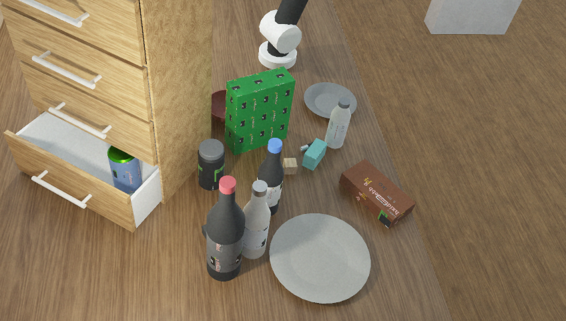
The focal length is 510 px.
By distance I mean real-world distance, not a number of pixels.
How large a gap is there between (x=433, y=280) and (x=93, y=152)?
0.89 m

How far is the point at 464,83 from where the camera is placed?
2.74 metres

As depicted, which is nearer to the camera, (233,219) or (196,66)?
(233,219)

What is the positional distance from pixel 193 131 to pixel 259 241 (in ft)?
1.01

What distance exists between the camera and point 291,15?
4.926 ft

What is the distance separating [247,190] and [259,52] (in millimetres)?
531

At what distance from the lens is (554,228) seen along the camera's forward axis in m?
2.15

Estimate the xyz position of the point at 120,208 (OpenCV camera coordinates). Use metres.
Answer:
(-0.353, 0.104, 1.105)

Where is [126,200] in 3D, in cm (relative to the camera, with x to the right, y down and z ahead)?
(-32.8, 8.3, 106.6)

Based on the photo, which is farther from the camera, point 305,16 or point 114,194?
point 305,16

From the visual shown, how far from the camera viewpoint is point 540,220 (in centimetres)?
217.2

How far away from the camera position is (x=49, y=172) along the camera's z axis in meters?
1.16

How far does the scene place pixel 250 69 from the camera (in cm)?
159.7

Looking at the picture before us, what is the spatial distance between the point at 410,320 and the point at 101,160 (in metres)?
0.83

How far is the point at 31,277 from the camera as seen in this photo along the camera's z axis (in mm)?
1070

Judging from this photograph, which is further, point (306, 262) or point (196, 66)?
point (306, 262)

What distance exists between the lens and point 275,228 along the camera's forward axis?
121.8 cm
